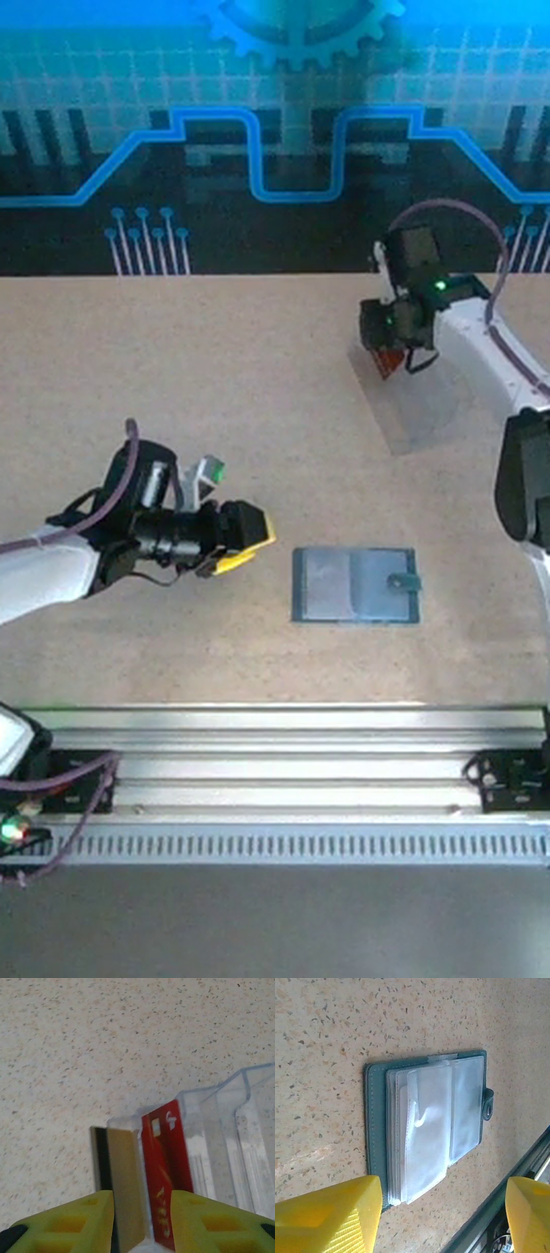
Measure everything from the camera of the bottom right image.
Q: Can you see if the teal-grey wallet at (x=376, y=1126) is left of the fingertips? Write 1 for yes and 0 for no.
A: 1
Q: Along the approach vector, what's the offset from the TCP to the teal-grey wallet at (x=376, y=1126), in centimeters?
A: 7.2 centimeters forward.
